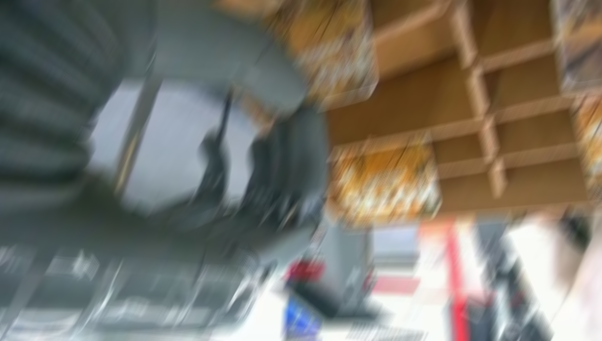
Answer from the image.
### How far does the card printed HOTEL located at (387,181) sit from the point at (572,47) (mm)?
97 mm.

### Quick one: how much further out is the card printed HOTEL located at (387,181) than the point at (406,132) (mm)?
24 mm.

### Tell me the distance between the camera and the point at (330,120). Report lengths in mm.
182 mm.

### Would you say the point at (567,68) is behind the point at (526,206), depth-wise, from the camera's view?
No.

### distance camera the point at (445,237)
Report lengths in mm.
387 mm.

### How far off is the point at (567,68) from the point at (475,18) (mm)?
44 mm.

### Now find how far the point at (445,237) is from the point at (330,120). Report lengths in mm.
287 mm.

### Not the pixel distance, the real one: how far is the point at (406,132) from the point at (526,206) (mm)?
73 mm.

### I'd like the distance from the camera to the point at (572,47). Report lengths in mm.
98 mm.

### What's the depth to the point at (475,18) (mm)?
126 mm.

